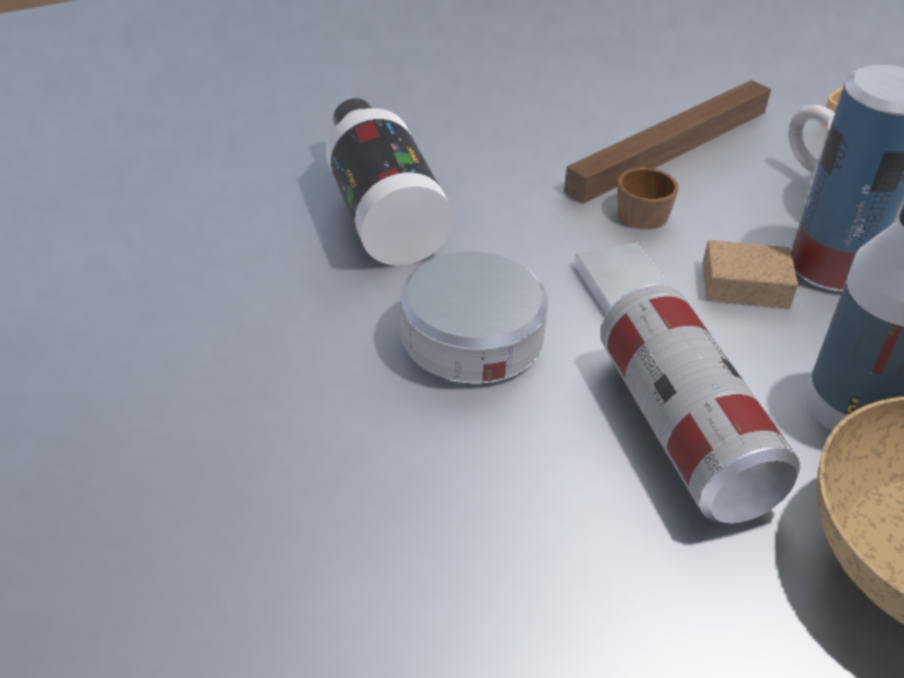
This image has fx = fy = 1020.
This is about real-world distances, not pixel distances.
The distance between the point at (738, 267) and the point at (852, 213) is 0.073 meters.
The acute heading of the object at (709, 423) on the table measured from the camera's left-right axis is 74 degrees.
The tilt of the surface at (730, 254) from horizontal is 0 degrees.
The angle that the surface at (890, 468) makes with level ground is 48 degrees.
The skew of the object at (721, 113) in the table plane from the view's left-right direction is 40 degrees.
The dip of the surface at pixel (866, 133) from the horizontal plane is 90 degrees.
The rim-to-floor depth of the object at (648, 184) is 0.023 meters.
